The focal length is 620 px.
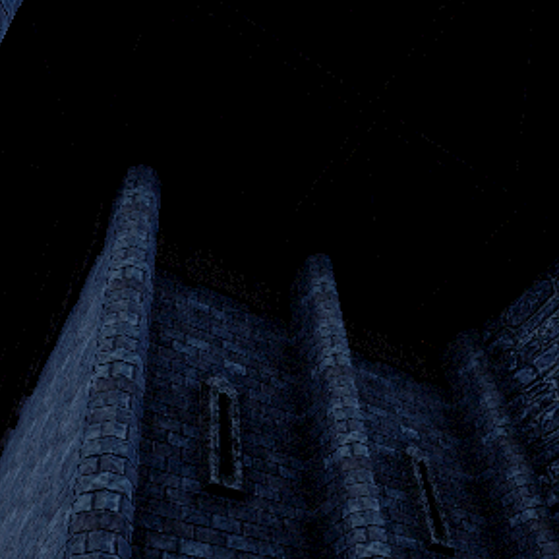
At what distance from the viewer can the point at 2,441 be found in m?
11.2

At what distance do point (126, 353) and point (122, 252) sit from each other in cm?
168

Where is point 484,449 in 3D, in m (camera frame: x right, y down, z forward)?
(3.33, 2.79, 9.76)

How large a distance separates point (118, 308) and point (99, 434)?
5.57ft

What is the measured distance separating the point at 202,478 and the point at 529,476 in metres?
5.28

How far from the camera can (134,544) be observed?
18.3ft

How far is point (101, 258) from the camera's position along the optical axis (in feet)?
27.4

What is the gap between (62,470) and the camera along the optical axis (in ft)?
19.1

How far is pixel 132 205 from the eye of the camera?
27.1ft

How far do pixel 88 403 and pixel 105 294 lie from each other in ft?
5.31

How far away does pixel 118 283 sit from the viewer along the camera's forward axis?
7.09m

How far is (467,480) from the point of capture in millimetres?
9469

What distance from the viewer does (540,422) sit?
374 inches

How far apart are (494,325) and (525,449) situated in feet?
8.48

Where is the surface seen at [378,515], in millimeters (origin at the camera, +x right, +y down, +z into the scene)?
(1103, 2640, 6542)

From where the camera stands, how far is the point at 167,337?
8.00 metres

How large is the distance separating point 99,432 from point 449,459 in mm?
6242

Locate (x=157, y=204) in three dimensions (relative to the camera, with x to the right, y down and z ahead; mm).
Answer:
(-1653, -927, 8725)
